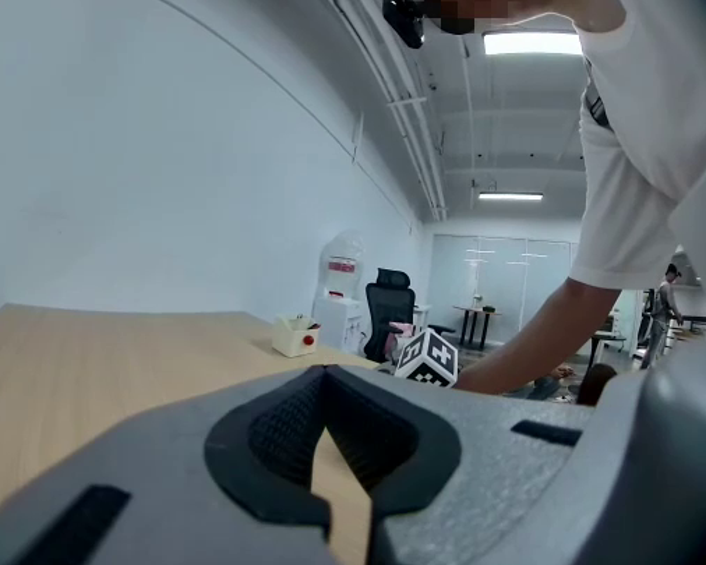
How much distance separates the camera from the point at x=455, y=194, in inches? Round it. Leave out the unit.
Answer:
192
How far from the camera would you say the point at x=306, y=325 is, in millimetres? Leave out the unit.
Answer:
679
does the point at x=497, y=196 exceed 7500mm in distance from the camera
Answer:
No
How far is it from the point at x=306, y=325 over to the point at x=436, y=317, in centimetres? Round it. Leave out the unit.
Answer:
490
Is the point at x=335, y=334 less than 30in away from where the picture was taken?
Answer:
No
